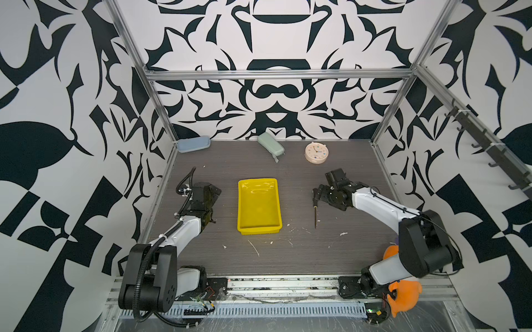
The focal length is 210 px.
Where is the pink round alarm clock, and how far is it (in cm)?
(316, 153), 114.2 cm
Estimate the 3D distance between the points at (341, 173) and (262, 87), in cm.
57.5
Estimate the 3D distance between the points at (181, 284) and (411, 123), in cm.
111.1
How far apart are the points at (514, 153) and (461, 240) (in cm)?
32.5
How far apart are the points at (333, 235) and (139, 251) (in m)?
0.713
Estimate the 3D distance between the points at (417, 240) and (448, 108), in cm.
56.9
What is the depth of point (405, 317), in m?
0.700
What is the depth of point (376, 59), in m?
0.922
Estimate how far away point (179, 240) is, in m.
0.519
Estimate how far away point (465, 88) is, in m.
0.713
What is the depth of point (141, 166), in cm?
95.6
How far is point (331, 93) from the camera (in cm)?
105.7
